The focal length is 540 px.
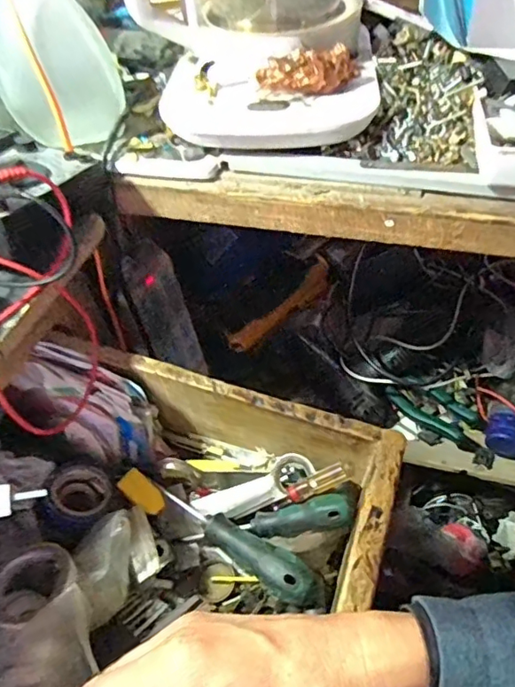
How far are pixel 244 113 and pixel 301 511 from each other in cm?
30.2

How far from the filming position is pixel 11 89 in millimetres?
422

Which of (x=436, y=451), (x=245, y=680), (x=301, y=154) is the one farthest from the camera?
(x=436, y=451)

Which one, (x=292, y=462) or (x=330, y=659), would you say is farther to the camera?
(x=292, y=462)

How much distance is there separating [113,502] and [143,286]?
20.4cm

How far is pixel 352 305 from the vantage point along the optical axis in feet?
2.442

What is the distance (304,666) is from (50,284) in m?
0.279

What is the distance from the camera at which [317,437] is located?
1.346ft

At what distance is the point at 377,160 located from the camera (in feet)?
1.273

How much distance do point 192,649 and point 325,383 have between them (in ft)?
1.575

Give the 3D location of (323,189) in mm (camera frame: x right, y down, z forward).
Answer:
(49, -113, 391)

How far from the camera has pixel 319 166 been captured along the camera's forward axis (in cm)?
39.8

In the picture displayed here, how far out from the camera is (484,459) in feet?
2.170

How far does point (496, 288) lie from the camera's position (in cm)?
69.1

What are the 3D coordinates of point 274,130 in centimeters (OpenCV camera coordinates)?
(1.2, -15.7, 39.4)

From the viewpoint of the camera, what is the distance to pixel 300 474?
432 millimetres

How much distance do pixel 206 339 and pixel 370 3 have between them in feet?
1.447

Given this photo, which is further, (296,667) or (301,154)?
(301,154)

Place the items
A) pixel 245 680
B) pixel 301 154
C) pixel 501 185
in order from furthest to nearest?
pixel 301 154
pixel 501 185
pixel 245 680

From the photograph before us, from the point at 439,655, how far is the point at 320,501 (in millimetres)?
156

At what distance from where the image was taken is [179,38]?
1.408 ft

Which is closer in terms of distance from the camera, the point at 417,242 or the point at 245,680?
the point at 245,680

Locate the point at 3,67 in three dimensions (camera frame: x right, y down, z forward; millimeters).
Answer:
(-195, -212, 414)
